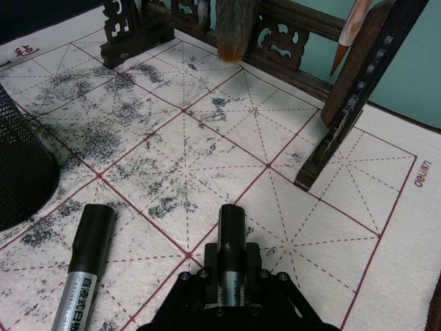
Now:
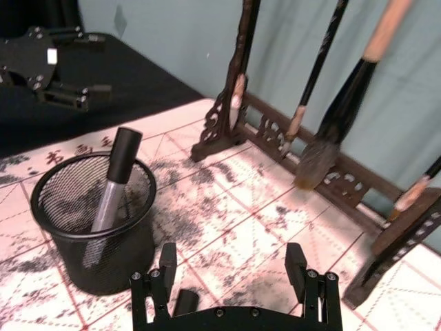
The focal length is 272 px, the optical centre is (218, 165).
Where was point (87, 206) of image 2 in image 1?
out of view
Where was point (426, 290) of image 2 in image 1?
[389, 155]
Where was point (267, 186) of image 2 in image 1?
[201, 79]
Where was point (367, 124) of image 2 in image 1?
out of view
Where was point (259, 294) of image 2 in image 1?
[193, 194]
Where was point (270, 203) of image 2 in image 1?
[204, 96]
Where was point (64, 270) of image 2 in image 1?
out of view
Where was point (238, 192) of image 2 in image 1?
[165, 92]
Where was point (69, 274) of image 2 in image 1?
out of view
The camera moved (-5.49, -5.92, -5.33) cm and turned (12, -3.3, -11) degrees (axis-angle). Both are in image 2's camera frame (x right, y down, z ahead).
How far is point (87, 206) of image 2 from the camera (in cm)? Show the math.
Match in image 1: out of view, so can't triangulate
Depth ≈ 29.9 cm
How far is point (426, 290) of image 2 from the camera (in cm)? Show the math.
Match in image 1: (389, 155)
Lens distortion: small
Without the rotation = (389, 155) rotated by (-12, 3.3, 11) degrees = (410, 250)
Disparity in y = 250 - 290 = -40 px
Pixels from centre = 250 - 165 = 85 px
Depth = (focal length · move down - pixels from centre · move ahead) / disparity = (272 · (-5.92) - 85 · (-5.33)) / (-40) = (-1610.24 - (-453.05)) / (-40) = -1157.19 / (-40) = 28.9 cm
